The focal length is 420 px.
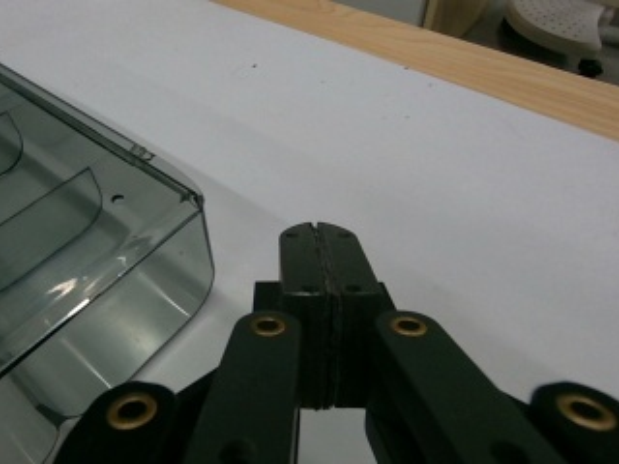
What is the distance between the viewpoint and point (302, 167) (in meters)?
0.19

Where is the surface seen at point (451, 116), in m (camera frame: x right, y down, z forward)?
(0.071, -0.058, 0.216)

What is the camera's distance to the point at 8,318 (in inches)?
5.31

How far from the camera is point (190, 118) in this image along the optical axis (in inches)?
8.24

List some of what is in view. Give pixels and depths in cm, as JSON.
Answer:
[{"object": "wooden strip", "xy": [488, 72], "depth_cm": 28.2}, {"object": "box", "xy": [33, 252], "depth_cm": 15.3}]

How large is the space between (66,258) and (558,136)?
0.736 feet

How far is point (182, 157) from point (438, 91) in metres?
0.14

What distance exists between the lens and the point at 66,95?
0.722 feet

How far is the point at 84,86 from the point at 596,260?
25.9cm

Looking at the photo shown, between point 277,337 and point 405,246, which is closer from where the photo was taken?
point 277,337

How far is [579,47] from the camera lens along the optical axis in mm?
1331

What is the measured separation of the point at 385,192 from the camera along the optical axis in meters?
0.18

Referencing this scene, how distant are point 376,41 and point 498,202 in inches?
7.04

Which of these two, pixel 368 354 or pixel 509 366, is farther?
pixel 509 366

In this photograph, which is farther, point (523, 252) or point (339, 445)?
point (523, 252)

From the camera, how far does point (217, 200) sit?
0.17 m

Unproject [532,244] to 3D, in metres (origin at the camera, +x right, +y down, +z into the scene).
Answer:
(0.084, 0.005, 0.165)

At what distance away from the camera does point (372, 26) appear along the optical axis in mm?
321
